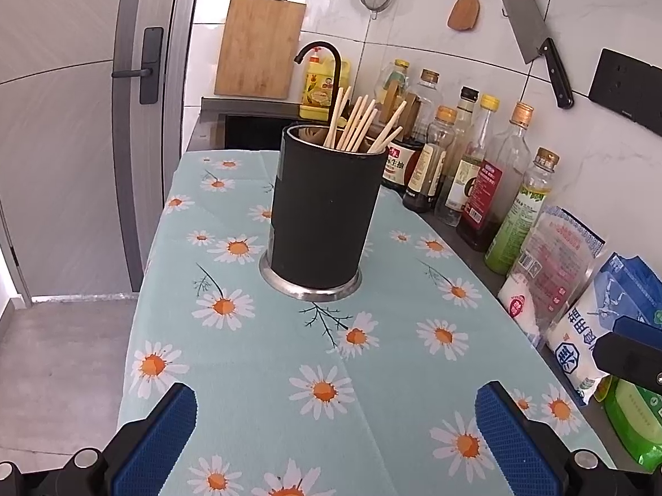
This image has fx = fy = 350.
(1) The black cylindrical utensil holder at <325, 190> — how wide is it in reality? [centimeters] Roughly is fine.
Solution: It measures about 10 centimeters.
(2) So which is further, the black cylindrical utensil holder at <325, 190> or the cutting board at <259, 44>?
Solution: The cutting board, by depth.
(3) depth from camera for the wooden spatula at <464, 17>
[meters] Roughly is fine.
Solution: 0.54 meters, roughly.
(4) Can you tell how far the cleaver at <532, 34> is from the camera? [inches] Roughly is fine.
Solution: It's about 16 inches away.
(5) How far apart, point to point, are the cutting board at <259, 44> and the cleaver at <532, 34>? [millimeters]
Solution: The distance is about 867 millimeters.
